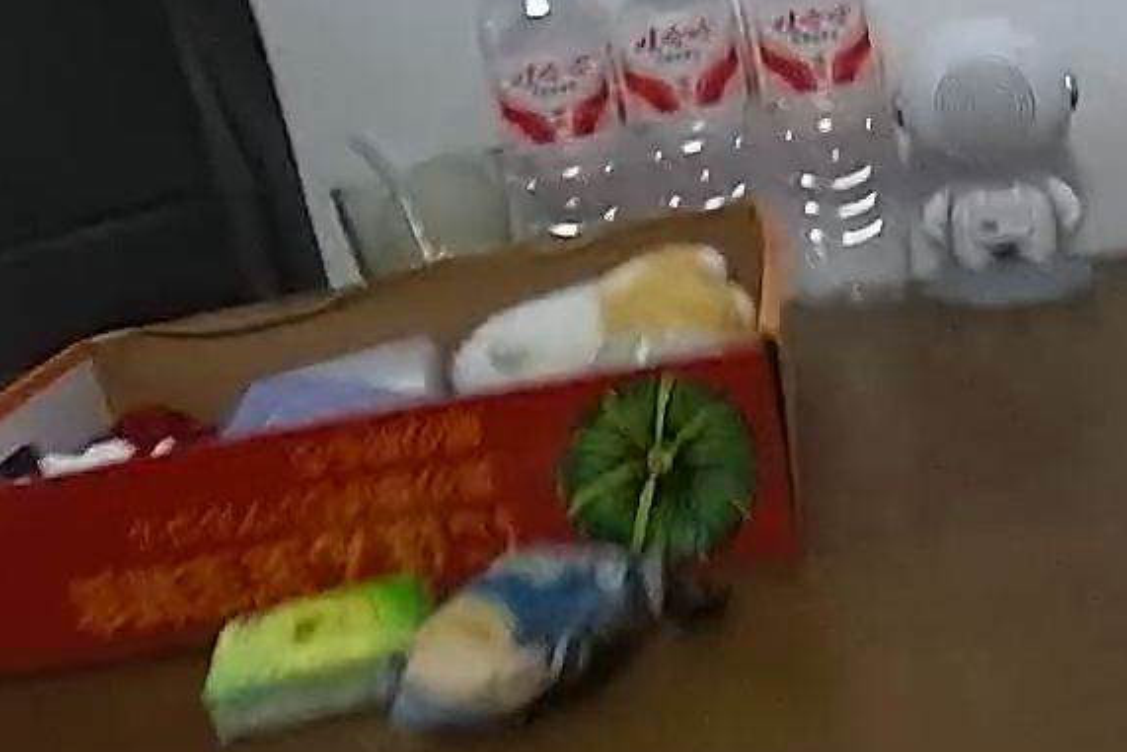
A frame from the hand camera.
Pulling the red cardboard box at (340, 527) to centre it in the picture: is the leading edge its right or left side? right
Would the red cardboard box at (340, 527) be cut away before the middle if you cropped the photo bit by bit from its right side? no
